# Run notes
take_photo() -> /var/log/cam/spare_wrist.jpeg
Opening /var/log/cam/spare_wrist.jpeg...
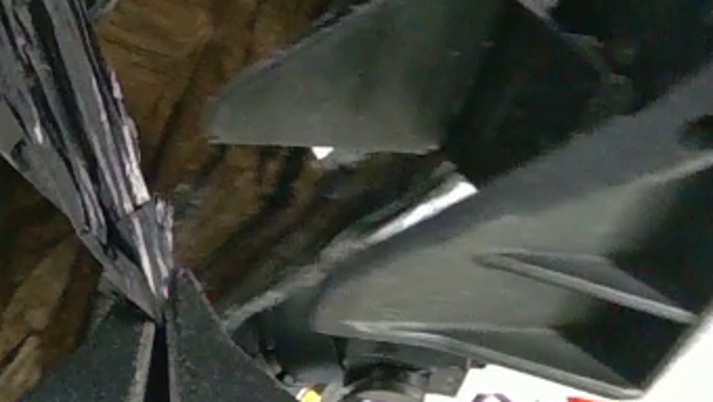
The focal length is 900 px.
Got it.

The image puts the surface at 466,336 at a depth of one hundred ninety-five millimetres.
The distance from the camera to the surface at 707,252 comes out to one hundred ninety-five millimetres.
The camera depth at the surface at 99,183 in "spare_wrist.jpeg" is one hundred eighteen millimetres.
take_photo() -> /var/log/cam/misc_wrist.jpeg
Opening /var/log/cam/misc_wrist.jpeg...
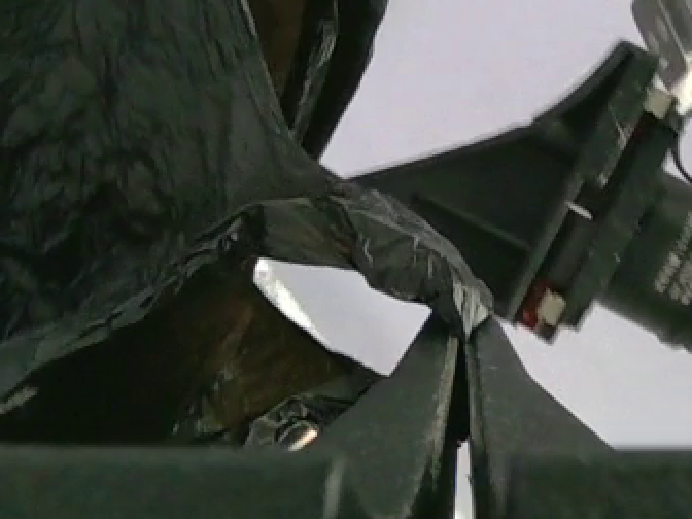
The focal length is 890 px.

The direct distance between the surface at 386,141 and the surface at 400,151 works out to twenty-two millimetres.
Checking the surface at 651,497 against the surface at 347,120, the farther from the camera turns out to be the surface at 347,120.
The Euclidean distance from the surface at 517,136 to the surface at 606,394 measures six hundred seventy-three millimetres.
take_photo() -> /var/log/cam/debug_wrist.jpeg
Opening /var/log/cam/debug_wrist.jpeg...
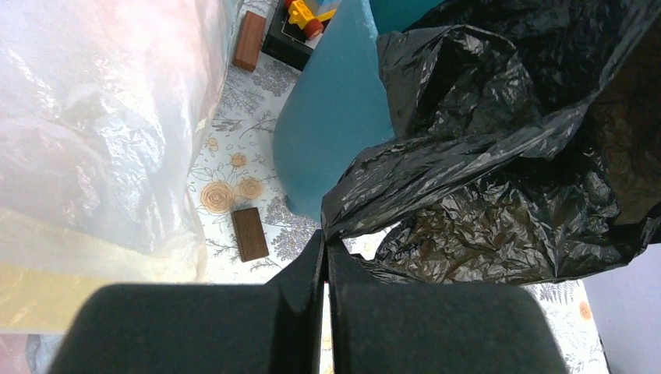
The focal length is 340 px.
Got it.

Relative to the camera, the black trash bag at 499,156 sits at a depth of one hundred twenty-two millimetres.
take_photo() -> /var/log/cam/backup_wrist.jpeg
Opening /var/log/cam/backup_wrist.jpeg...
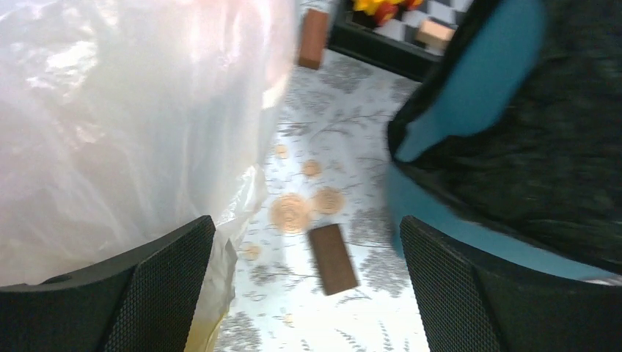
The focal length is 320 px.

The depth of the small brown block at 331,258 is two hundred eighty-four millimetres.
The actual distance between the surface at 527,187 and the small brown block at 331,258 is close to one hundred seventy-six millimetres.
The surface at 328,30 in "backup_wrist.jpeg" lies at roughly four hundred five millimetres from the camera.
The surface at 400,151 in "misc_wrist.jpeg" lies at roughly nine hundred seventy millimetres from the camera.
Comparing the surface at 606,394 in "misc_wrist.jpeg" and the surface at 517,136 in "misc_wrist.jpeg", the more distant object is the surface at 606,394 in "misc_wrist.jpeg".
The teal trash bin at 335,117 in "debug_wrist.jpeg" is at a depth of two hundred sixty-six millimetres.
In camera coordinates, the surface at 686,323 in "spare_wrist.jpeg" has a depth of two hundred one millimetres.
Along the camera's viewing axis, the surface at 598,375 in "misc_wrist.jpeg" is eight hundred eighty-eight millimetres out.
